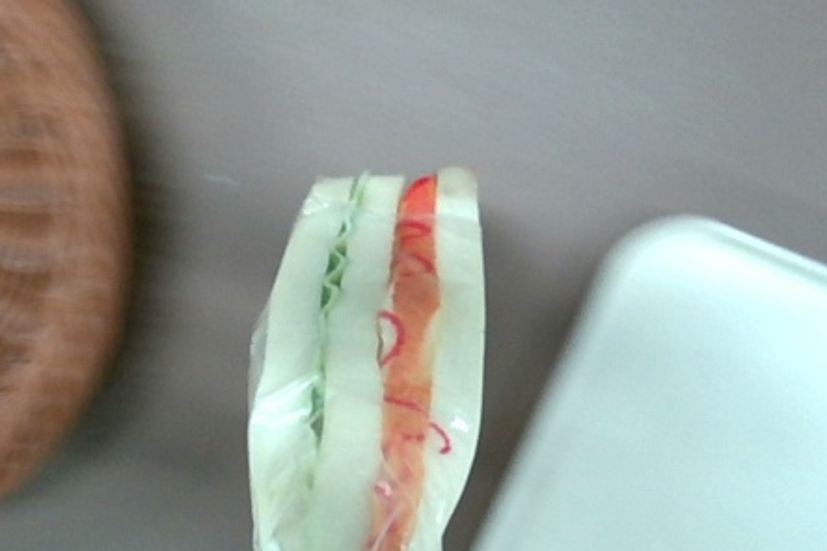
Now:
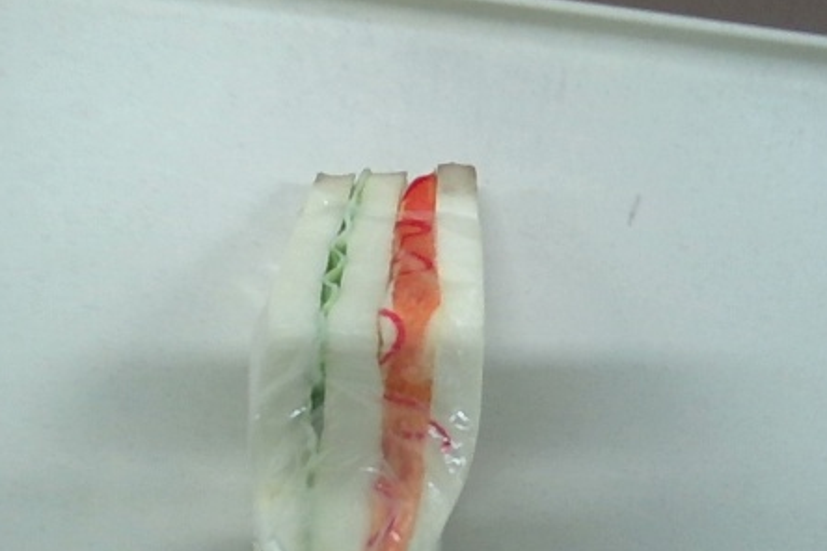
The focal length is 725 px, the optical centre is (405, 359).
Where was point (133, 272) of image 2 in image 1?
[780, 474]
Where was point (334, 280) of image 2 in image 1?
moved
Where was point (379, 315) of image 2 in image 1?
moved
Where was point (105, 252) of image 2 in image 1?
[769, 457]
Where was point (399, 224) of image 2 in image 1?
moved
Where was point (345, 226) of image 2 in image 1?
moved
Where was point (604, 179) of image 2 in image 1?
out of view
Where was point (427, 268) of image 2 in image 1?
moved
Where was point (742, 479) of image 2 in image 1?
out of view
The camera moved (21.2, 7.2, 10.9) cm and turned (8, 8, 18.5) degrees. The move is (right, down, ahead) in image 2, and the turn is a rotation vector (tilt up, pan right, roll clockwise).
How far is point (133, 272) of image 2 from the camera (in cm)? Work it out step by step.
Same point in image 1: (780, 474)
Lens distortion: small
With the camera's turn undone = (780, 474) rotated by (-8, -8, -18.5) degrees = (699, 463)
Shift in x = 699 - 133 = 566 px
Pixels from centre = 699 - 405 = 294 px
Depth = (focal length * move right - pixels from centre * move ahead) / shift = (725 * 21.2 - 294 * 10.9) / 566 = (15370 - 3204.6) / 566 = 12165.4 / 566 = 21.5 cm
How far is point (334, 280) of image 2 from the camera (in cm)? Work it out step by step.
Same point in image 1: it moved, so can't triangulate
Estimated depth ~ 15.9 cm
